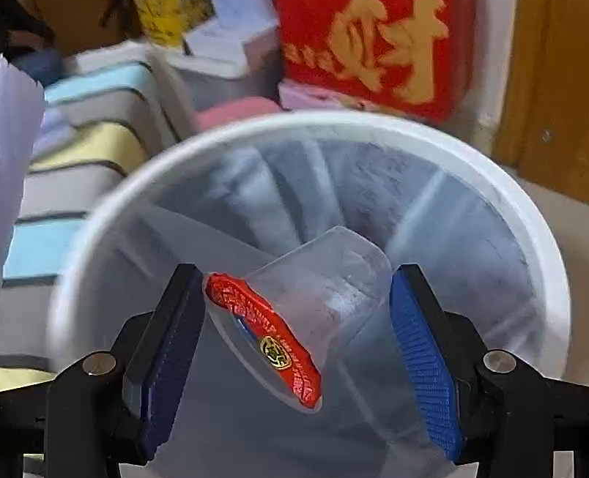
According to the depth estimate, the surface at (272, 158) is 28 centimetres from the camera.
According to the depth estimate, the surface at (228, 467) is 21 centimetres from the camera.
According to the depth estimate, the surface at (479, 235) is 23 centimetres from the camera.
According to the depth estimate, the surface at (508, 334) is 20 centimetres from the camera.
